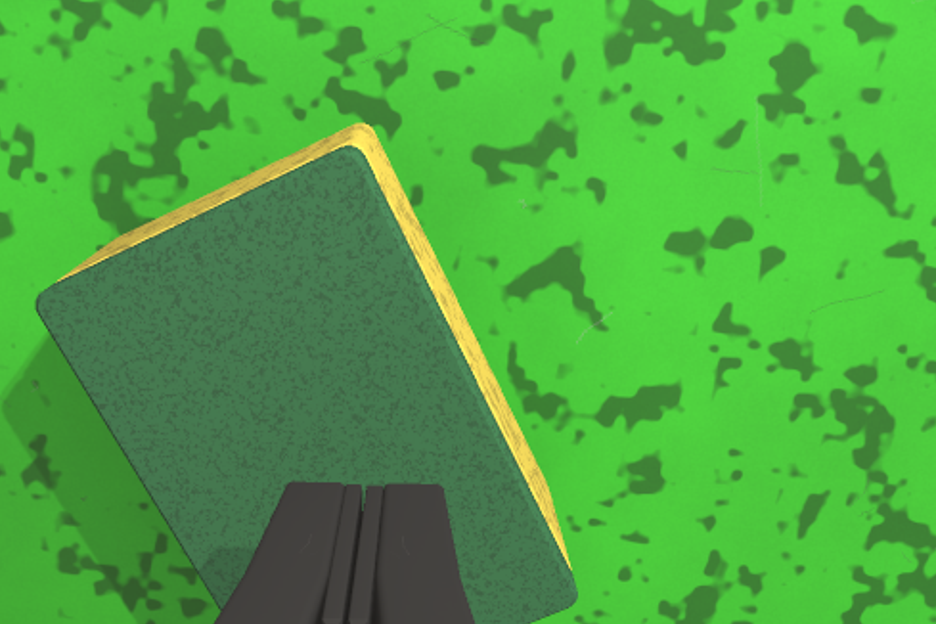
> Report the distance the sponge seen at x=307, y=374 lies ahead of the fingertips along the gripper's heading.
Approximately 0.026 metres.
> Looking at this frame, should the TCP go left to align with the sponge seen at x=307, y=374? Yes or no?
yes
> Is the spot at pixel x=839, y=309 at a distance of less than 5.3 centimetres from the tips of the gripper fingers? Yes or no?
no
